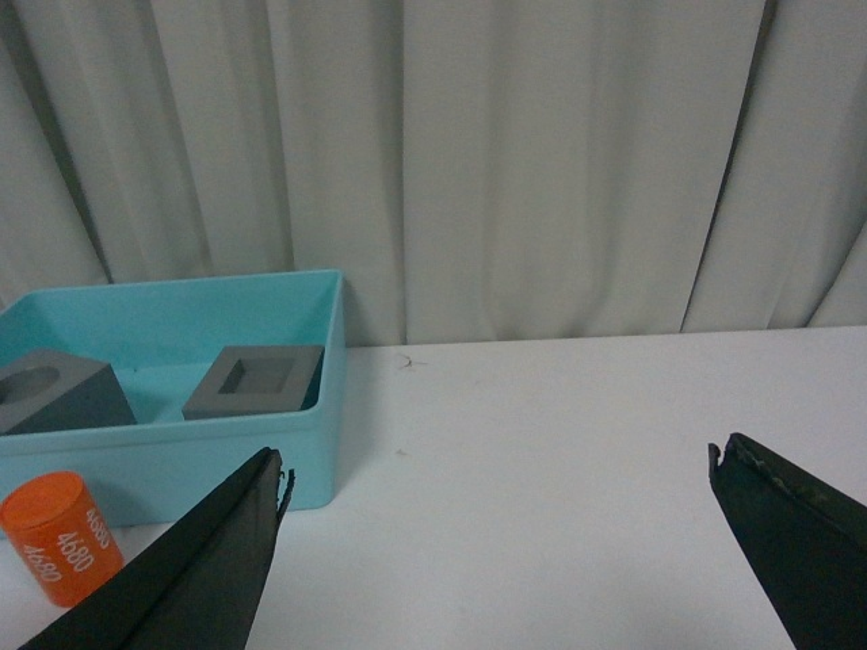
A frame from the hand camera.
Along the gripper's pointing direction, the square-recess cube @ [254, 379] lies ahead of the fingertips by 0.290 metres.
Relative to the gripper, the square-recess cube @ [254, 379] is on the left.
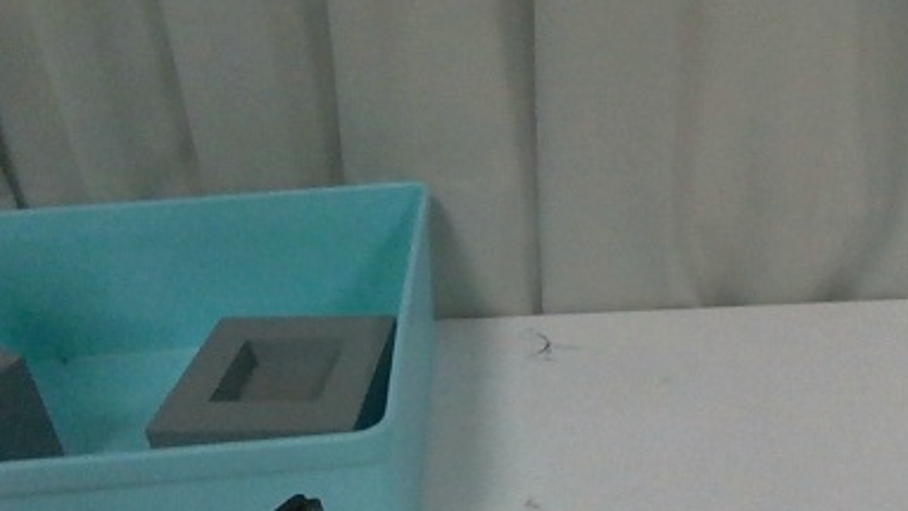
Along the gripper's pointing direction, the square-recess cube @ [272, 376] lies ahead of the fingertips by 0.289 metres.
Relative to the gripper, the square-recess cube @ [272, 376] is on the left.
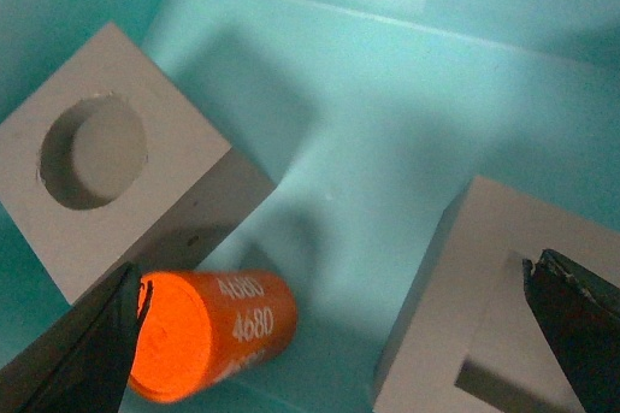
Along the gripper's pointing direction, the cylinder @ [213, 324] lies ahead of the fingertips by 0.037 metres.
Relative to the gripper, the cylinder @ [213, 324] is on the left.
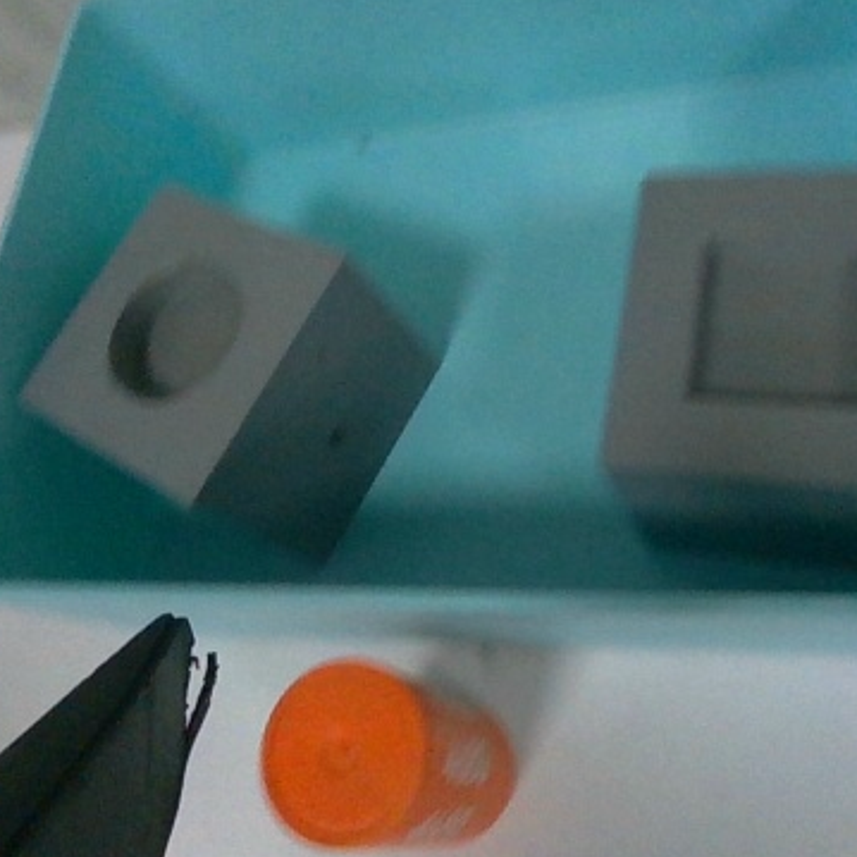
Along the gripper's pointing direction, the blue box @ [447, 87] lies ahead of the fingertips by 0.329 metres.
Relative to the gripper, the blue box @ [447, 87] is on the left.
